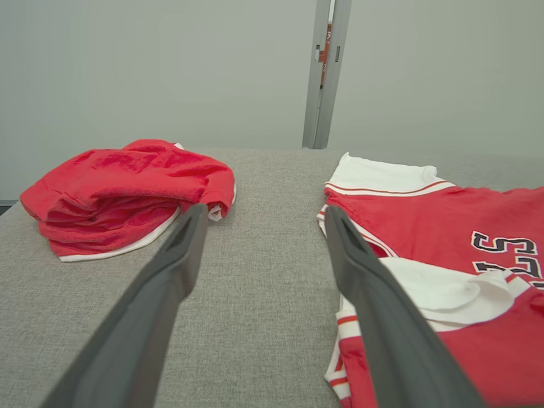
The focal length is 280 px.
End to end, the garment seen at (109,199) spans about 0.19 m.
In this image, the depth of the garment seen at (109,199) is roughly 0.25 m.
